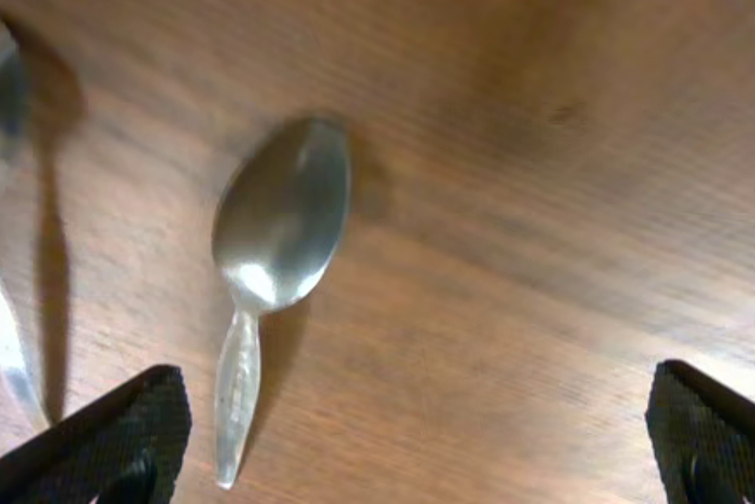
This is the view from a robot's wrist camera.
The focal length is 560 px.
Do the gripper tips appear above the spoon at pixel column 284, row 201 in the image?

No.

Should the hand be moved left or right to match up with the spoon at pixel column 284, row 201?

Pretty sure it's left.

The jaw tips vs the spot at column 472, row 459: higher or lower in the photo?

In the photo, the jaw tips appear higher than the spot at column 472, row 459.

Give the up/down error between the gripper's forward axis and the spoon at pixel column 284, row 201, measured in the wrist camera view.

It's 2 centimeters up.

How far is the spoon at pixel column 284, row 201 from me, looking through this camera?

It's roughly 12 centimeters from the lens.

